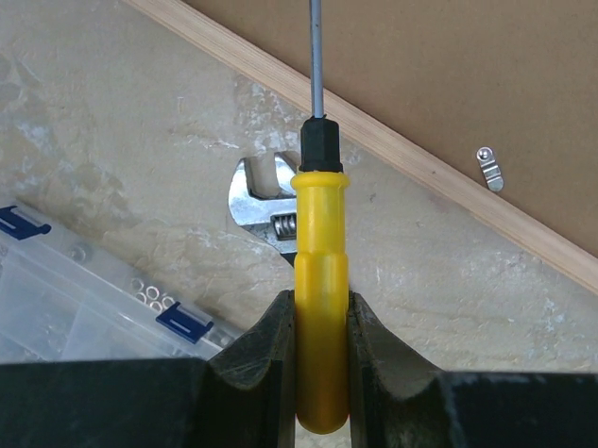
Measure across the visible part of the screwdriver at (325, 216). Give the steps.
Real size: about 1.5 cm
Edges: (297, 216), (344, 216)
Apparent size = 344 - 297 = 47 px
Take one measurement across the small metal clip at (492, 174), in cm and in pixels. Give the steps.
Real size: about 2.5 cm
Edges: (482, 147), (499, 191)
Apparent size = sqrt((499 - 482)^2 + (191 - 147)^2) = 47 px
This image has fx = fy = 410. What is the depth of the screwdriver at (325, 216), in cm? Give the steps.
Depth = focal length * real size / apparent size = 410 * 1.5 / 47 = 13.1 cm
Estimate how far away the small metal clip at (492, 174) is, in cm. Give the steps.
Depth = focal length * real size / apparent size = 410 * 2.5 / 47 = 21.8 cm
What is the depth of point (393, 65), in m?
0.207
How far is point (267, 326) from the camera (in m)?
0.105
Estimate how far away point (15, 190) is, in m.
0.274
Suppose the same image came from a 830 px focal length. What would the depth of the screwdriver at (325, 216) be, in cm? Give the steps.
Depth = focal length * real size / apparent size = 830 * 1.5 / 47 = 26.5 cm
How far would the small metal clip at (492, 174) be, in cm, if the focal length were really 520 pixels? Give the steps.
Depth = focal length * real size / apparent size = 520 * 2.5 / 47 = 27.7 cm
